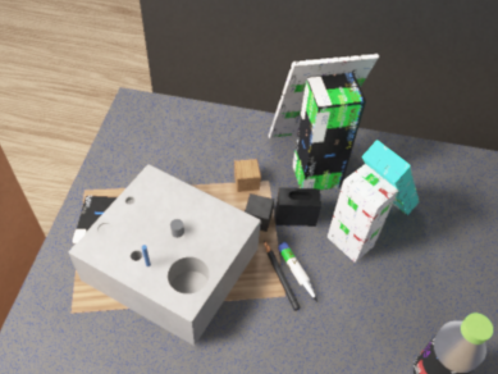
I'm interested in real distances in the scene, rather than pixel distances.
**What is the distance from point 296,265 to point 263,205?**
10 centimeters

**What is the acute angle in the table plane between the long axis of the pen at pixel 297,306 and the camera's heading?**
25 deg

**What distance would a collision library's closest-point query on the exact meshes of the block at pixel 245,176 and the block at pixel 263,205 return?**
3 centimeters

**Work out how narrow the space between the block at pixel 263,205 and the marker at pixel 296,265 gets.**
3 centimeters

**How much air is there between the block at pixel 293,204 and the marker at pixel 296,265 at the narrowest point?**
4 centimeters

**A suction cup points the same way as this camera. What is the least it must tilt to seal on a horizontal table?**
37 deg

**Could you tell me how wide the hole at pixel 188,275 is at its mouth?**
5 centimeters

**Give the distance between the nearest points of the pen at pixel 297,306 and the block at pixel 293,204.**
4 centimeters

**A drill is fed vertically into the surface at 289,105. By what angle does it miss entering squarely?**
71 deg

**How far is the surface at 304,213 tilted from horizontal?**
90 deg

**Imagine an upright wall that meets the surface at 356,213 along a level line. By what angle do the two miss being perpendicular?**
90 deg

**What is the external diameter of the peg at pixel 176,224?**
2 centimeters

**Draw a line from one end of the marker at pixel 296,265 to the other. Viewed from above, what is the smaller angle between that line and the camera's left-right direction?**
63 deg

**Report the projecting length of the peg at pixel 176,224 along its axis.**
2 centimeters

